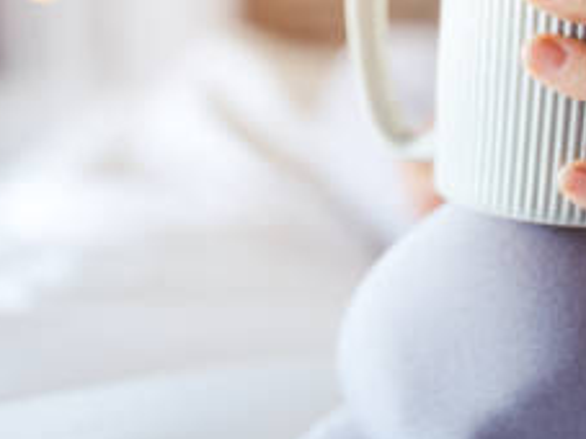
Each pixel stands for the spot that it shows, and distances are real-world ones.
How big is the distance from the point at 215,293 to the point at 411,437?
0.31 m

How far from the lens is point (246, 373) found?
51 cm

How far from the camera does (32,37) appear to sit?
2035 millimetres

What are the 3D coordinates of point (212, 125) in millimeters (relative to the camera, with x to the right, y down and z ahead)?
(-90, -106, 1021)

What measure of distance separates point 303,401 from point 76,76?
1680mm

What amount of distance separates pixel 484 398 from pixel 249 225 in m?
0.46

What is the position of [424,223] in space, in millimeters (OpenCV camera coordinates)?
(63, 1, 452)

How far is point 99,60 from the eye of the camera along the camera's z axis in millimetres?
2075

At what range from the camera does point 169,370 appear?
538 mm

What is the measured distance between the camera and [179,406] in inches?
18.5

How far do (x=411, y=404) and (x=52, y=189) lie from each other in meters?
0.59

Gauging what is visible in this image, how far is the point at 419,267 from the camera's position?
1.36 ft

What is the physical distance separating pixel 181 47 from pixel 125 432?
1695 mm

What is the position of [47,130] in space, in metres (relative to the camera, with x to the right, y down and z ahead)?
(-0.56, -0.20, 2.07)

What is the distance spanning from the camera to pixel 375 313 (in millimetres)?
420

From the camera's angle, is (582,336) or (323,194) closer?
(582,336)

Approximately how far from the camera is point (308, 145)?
0.99 m

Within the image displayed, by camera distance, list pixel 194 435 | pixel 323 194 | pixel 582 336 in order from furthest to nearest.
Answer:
pixel 323 194 > pixel 194 435 > pixel 582 336

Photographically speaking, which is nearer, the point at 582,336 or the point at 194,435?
the point at 582,336

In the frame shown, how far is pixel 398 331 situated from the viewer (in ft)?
1.33

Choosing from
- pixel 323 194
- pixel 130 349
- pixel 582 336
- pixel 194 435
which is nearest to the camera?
pixel 582 336

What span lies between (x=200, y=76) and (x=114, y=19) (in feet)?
2.90

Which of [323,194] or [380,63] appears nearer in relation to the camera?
[380,63]
